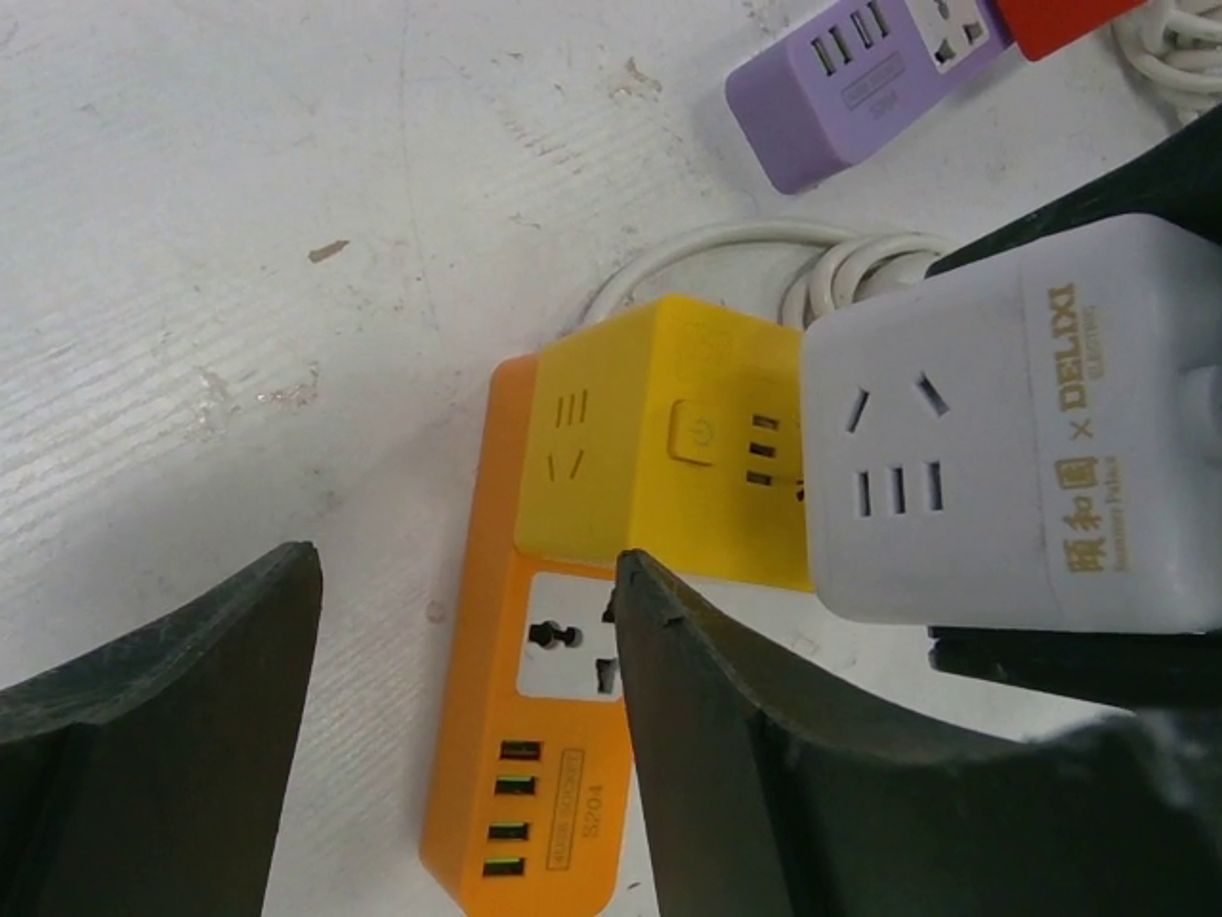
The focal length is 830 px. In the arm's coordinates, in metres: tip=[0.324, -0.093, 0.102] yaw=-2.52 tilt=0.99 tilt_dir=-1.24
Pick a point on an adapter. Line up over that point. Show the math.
Adapter: pixel (1056, 396)
Going straight down, the gripper lands at: (347, 539)
Error right in the image ≈ 0.060 m
Error up in the image ≈ 0.026 m
Image right, in the arm's axes = (cos(yaw), sin(yaw)) = (cos(-2.52), sin(-2.52)) = (-0.813, -0.582)
Image up, in the arm's axes = (-sin(yaw), cos(yaw)) = (0.582, -0.813)
Move = error right × image right + error up × image up = 0.060 × (-0.813, -0.582) + 0.026 × (0.582, -0.813) = (-0.034, -0.056) m
Goal = tip + move = (0.324, -0.093) + (-0.034, -0.056) = (0.290, -0.149) m
Length of the move = √((-0.034)² + (-0.056)²) = 0.066 m
Lined up before the move (within 0.02 m)? 0.066 ≥ 0.02, so no
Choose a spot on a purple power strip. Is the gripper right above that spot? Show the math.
Purple power strip: pixel (854, 75)
Going straight down, the gripper lands at: (347, 539)
Error right in the image ≈ 0.163 m
Error up in the image ≈ 0.155 m
Image right, in the arm's axes = (cos(yaw), sin(yaw)) = (cos(-2.52), sin(-2.52)) = (-0.813, -0.582)
Image up, in the arm's axes = (-sin(yaw), cos(yaw)) = (0.582, -0.813)
Move = error right × image right + error up × image up = 0.163 × (-0.813, -0.582) + 0.155 × (0.582, -0.813) = (-0.042, -0.221) m
Goal = tip + move = (0.324, -0.093) + (-0.042, -0.221) = (0.282, -0.314) m
Length of the move = √((-0.042)² + (-0.221)²) = 0.225 m
Lined up (within 0.02 m)? 0.225 ≥ 0.02, so no
